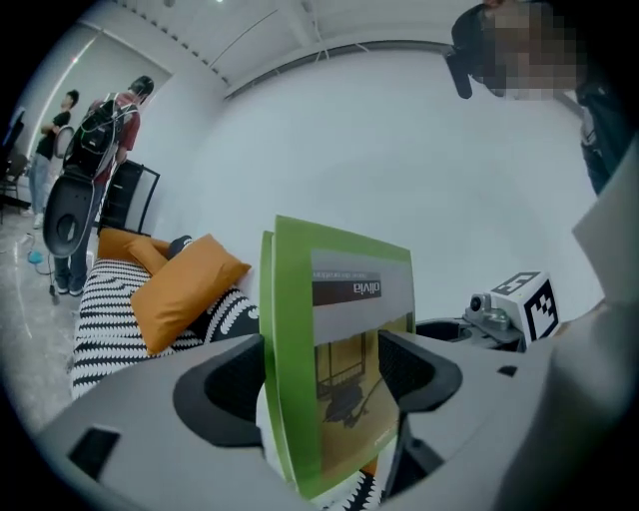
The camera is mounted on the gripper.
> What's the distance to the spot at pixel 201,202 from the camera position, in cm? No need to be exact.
98 cm
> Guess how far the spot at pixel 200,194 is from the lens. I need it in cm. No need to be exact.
103 cm
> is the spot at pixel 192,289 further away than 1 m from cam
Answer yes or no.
no
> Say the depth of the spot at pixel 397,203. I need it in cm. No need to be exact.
42 cm
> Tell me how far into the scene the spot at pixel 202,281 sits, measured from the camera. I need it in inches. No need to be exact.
18 in
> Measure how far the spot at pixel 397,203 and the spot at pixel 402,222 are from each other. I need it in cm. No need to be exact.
6 cm
